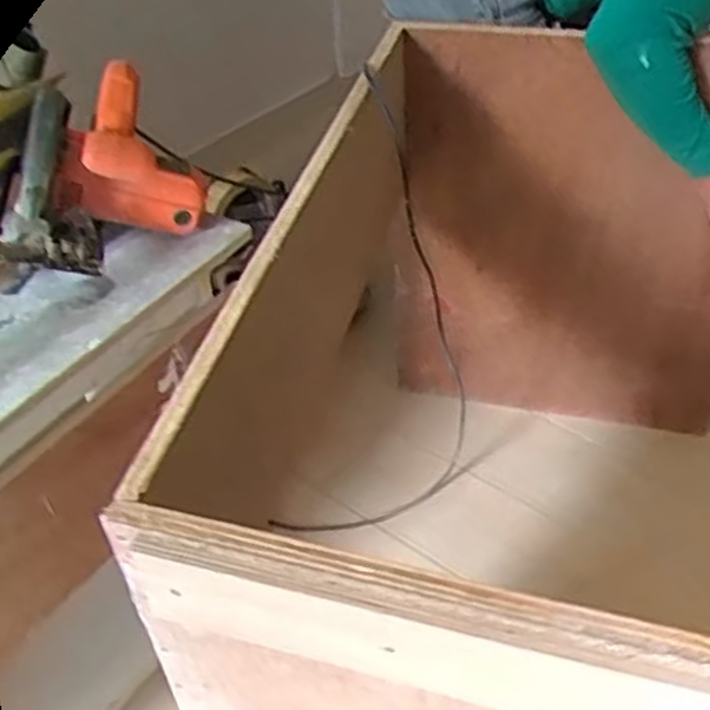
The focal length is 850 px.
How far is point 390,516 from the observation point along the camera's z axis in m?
1.506

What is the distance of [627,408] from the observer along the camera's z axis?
5.037ft

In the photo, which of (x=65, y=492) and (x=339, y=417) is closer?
(x=65, y=492)

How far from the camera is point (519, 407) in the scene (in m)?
1.640

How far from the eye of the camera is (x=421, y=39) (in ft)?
3.967

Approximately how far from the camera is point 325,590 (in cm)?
54.6

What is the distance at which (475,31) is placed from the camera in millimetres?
1187

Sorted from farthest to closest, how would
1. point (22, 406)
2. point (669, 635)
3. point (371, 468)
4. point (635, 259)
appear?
point (371, 468) → point (635, 259) → point (22, 406) → point (669, 635)

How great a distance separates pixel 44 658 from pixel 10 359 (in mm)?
504

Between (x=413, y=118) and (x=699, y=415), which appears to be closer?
(x=413, y=118)

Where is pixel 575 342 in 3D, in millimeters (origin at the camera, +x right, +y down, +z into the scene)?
(389, -22, 1500)

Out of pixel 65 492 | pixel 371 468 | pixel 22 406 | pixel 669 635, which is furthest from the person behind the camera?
pixel 371 468

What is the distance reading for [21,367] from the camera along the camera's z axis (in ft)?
3.033

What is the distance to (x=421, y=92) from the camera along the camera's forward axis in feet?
4.071

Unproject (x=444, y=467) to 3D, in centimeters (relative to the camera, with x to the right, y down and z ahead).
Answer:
(16.3, 20.3, 153.5)

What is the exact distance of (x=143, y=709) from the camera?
124.3cm

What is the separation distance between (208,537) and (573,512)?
3.594 feet

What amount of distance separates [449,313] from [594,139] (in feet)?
1.332

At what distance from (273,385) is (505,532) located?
49.8cm

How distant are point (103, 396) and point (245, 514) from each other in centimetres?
54.0

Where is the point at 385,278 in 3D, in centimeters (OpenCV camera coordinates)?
(5.3, -13.3, 148.1)

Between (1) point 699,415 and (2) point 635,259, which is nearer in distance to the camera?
(2) point 635,259

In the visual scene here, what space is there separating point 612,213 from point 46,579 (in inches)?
38.39
